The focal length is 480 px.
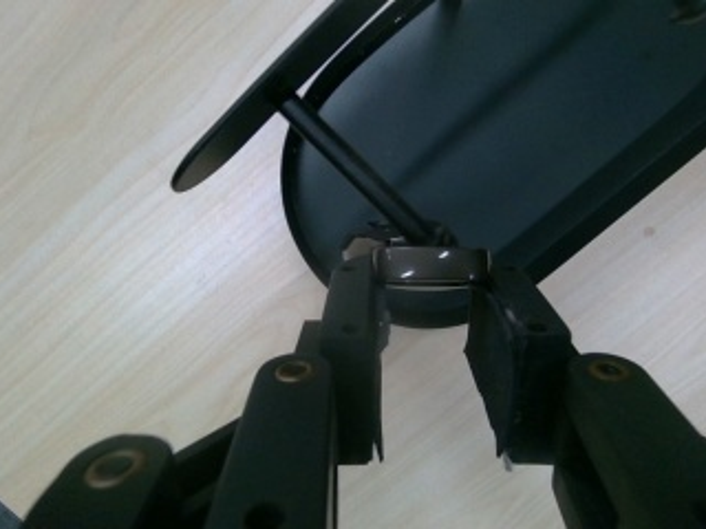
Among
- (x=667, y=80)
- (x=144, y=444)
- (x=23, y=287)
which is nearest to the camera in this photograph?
(x=144, y=444)

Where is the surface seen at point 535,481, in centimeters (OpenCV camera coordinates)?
(11.5, 13.7, 29.4)

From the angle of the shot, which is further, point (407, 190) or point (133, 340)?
point (133, 340)

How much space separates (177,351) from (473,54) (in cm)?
23.3

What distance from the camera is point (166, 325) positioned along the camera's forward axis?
28.1cm

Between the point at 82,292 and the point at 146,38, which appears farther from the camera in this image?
the point at 82,292

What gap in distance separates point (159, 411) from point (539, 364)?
26.9 centimetres

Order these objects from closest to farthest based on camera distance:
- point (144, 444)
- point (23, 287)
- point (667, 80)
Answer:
1. point (144, 444)
2. point (667, 80)
3. point (23, 287)

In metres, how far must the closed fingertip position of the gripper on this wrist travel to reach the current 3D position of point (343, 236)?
0.155

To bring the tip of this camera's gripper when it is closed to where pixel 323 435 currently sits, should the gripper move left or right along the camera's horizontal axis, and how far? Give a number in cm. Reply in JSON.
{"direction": "left", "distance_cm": 2.0}

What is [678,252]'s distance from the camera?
26.6 centimetres

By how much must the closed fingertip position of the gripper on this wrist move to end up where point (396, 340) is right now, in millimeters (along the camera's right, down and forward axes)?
(10, 37, 167)

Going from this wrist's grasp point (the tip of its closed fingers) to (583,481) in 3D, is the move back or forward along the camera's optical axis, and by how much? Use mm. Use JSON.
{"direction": "back", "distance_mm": 46}

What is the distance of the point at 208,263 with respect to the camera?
27.3cm

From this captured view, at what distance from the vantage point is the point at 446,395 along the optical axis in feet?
0.936

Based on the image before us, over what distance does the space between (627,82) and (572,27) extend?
0.043 metres

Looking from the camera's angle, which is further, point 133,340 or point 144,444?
point 133,340

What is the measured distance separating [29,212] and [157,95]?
96 mm

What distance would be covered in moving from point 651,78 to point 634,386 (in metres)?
0.250

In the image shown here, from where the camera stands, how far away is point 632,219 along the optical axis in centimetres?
26.4

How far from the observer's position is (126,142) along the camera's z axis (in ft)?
0.862

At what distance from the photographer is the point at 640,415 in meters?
0.060

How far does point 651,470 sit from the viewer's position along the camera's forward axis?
0.051 meters

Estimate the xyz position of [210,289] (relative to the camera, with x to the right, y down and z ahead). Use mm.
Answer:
(-80, 14, 276)

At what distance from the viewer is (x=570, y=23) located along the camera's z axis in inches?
9.61

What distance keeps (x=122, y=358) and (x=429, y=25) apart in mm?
252

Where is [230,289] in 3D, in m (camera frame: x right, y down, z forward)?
(-0.069, 0.014, 0.275)
